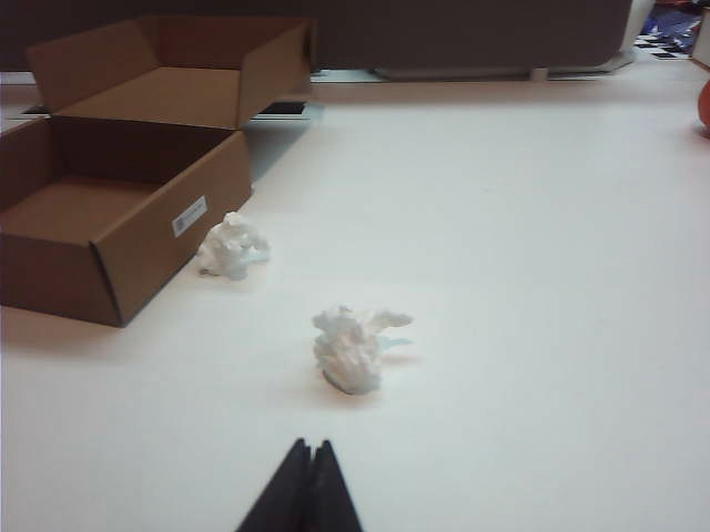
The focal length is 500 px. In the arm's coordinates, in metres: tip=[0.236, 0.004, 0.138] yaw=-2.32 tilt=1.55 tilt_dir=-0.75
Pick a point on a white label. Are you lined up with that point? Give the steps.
White label: pixel (191, 215)
Spot straight below the gripper: below the image
Error right in the image ≈ -0.121 m
Error up in the image ≈ 0.265 m
Image right, in the arm's axes = (cos(yaw), sin(yaw)) = (cos(-2.32), sin(-2.32)) = (-0.681, -0.732)
Image up, in the arm's axes = (-sin(yaw), cos(yaw)) = (0.732, -0.681)
Move = error right · image right + error up · image up = -0.121 · (-0.681, -0.732) + 0.265 · (0.732, -0.681) = (0.276, -0.092) m
New position = tip + move = (0.236, 0.004) + (0.276, -0.092) = (0.512, -0.088) m
Distance to move = √(0.276² + (-0.092)²) = 0.291 m
Lined up (within 0.02 m)? 0.291 ≥ 0.02, so no
